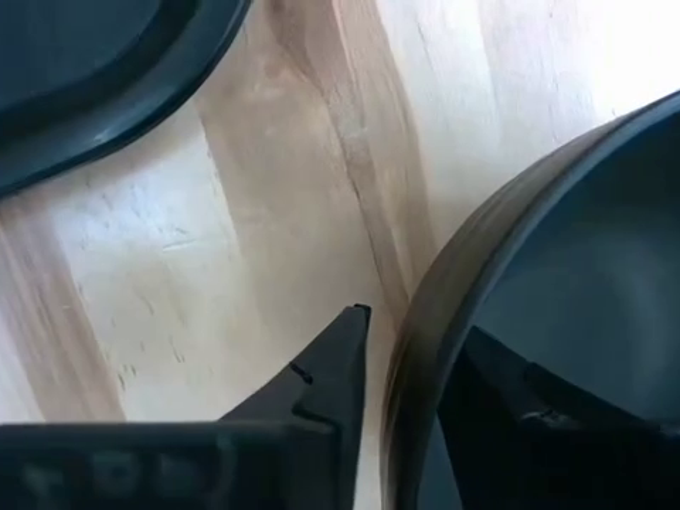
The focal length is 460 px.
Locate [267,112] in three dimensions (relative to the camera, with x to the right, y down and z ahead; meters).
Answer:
(-0.020, -0.040, 0.130)

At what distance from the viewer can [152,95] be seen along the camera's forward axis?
0.108m

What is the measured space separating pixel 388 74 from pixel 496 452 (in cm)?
10.8

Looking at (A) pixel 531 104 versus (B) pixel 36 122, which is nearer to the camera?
(B) pixel 36 122

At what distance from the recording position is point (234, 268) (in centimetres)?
13.3

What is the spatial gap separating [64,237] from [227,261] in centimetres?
4.2

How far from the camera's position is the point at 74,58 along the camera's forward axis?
0.118 meters

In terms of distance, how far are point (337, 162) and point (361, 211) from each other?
0.053 ft

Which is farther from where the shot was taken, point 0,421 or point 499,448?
point 0,421

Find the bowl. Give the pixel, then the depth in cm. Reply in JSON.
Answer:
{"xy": [649, 284], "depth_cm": 13.8}

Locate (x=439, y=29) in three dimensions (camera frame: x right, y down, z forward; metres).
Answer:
(0.030, -0.068, 0.136)

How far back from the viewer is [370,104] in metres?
0.135

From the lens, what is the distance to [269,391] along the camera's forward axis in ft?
0.223

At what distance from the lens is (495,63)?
14.1 cm

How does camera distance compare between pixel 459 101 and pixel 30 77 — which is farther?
pixel 459 101

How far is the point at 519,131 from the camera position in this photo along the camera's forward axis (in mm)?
145

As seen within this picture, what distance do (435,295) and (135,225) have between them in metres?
0.085

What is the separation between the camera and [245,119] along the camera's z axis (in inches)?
5.08
